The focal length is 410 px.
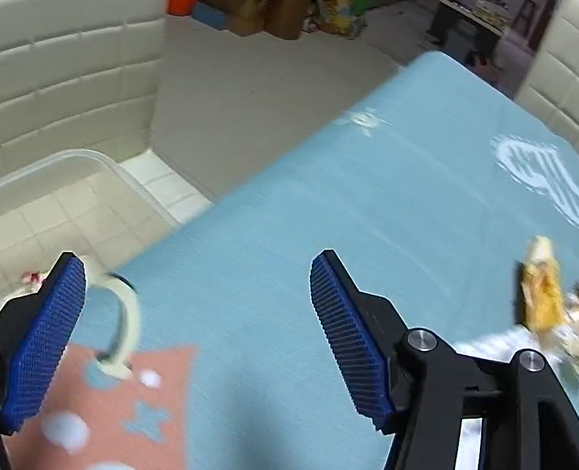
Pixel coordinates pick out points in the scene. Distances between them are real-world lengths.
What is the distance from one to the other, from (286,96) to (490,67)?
219.0cm

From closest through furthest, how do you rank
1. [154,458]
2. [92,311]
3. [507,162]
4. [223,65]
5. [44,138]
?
[154,458]
[92,311]
[507,162]
[44,138]
[223,65]

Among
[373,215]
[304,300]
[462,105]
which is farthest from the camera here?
[462,105]

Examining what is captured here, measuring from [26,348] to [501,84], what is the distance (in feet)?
11.480

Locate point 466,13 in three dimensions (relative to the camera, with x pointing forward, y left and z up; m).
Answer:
(2.595, -1.457, 1.575)

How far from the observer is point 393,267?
240 mm

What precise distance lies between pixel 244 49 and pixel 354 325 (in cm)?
208.4

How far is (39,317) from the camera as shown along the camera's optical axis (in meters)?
0.080

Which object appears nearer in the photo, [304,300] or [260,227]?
[304,300]

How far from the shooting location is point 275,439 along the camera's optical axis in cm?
15.9

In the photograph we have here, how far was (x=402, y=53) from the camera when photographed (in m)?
2.545

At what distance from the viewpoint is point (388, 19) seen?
2.987 meters

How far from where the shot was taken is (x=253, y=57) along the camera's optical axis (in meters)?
1.894

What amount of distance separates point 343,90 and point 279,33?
55.4cm

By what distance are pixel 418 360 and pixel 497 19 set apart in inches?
133.88

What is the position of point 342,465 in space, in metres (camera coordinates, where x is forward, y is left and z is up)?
(0.160, -0.029, -0.102)

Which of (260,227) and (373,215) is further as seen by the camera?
(373,215)

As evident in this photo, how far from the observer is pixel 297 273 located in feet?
0.712

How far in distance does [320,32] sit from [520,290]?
2473mm

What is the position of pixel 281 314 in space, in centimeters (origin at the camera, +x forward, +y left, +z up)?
(19.9, 0.3, -3.9)

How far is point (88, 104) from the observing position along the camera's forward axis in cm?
48.9

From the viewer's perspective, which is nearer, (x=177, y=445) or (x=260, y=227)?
(x=177, y=445)

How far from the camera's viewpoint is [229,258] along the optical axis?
0.210 m
